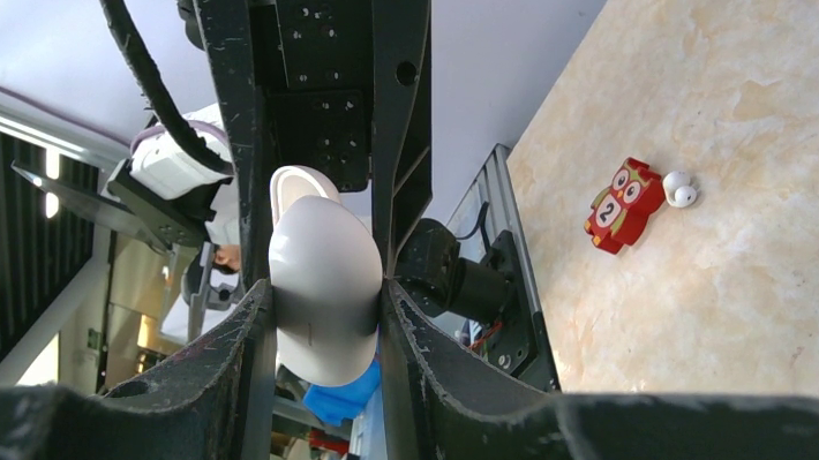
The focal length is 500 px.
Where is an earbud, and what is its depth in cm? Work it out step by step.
Pixel: (680, 190)
Opposite edges: (671, 173), (686, 207)
Size in pixels = √((686 - 671)² + (207 - 173)²) = 37 px
Actual size ≈ 2.6 cm
Depth = focal length × actual size / size in pixels = 500 × 2.6 / 37 = 35.1 cm
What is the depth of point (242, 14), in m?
0.189
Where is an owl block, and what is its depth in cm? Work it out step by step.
Pixel: (628, 200)
Opposite edges: (597, 247), (649, 170)
Size in pixels = √((649 - 597)² + (247 - 170)²) = 93 px
Actual size ≈ 7.1 cm
Depth = focal length × actual size / size in pixels = 500 × 7.1 / 93 = 38.2 cm
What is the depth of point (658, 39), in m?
0.459
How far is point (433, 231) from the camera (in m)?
0.515
